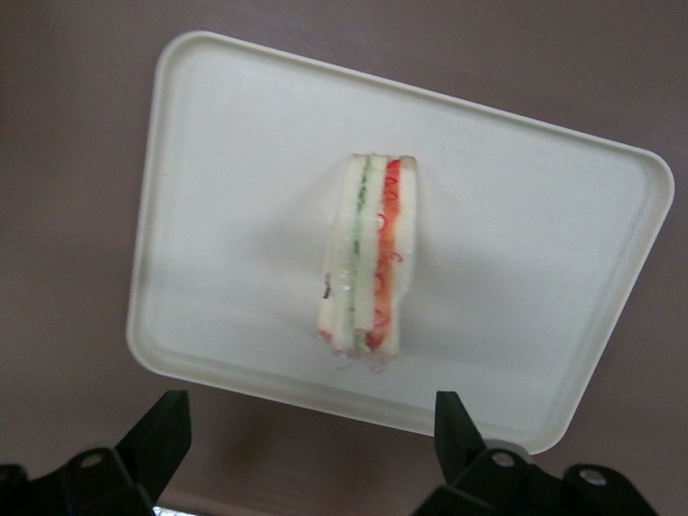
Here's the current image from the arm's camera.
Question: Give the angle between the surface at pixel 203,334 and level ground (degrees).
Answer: 1 degree

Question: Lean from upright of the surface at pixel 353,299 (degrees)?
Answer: 66 degrees

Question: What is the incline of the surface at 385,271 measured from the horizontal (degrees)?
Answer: 23 degrees

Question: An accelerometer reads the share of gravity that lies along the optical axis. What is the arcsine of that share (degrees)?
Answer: 75 degrees

